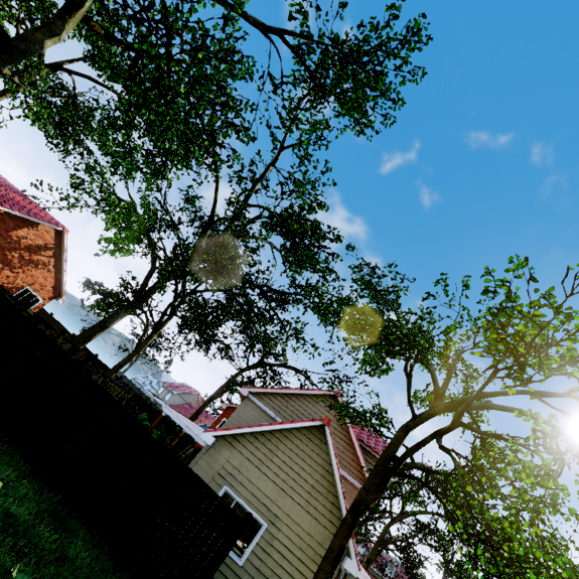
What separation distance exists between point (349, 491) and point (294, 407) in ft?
16.4

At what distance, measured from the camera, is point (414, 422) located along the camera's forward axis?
1029 cm

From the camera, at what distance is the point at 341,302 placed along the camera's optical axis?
10.8 metres

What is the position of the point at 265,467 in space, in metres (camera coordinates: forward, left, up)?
(11.98, 0.88, -6.74)

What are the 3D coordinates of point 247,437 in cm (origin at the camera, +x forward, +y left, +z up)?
(1249, 162, -581)

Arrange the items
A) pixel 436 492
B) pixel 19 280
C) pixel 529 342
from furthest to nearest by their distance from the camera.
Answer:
1. pixel 19 280
2. pixel 436 492
3. pixel 529 342

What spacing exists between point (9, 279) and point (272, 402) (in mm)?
18892

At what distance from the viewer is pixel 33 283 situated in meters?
23.1

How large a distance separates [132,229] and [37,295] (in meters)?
9.47

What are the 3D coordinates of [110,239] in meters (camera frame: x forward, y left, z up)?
(18.64, 10.06, 2.79)

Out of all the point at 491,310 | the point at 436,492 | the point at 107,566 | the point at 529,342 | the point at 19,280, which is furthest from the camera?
the point at 19,280

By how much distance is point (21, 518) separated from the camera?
621 centimetres

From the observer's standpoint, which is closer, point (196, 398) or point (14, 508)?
point (14, 508)

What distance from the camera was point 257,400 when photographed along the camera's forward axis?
18024mm

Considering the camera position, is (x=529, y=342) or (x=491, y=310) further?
(x=491, y=310)

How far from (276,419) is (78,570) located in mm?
12007

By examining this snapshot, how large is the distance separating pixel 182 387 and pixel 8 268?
56.4 m

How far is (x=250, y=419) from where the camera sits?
1751cm

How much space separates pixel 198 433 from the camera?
16994 millimetres

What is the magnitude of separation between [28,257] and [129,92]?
2108cm

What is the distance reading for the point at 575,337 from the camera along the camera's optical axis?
5113 mm

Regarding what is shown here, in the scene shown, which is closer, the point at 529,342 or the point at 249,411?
the point at 529,342

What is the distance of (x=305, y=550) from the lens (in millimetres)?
10717
